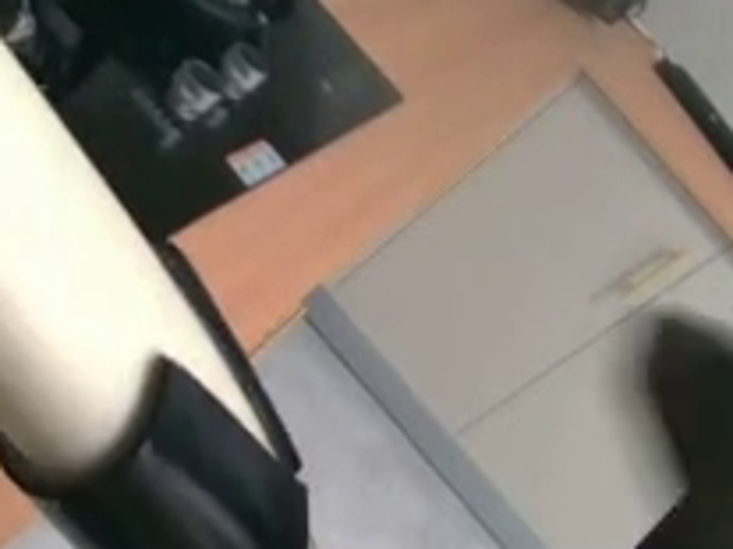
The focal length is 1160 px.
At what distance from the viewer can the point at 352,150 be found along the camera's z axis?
1.083 m

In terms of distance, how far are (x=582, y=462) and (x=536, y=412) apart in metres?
0.120

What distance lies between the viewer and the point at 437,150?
4.046 ft

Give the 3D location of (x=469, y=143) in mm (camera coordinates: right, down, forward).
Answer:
(105, -140, 1313)

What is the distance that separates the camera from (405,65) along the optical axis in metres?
1.326

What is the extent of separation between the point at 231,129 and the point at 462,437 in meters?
1.327

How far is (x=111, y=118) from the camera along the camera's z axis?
825 millimetres

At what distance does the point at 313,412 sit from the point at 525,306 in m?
0.422

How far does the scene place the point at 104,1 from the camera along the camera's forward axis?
896mm

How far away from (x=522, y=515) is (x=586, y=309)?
0.419 metres

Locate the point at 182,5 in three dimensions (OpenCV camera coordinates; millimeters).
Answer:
(-144, -206, 902)

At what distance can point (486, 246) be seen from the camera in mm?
2053

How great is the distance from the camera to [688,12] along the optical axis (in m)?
2.347

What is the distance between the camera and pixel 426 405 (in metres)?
2.171

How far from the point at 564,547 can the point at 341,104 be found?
1.299 m

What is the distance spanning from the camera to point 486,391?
6.995 feet

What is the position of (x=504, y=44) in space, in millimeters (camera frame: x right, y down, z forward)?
(180, -312, 1679)
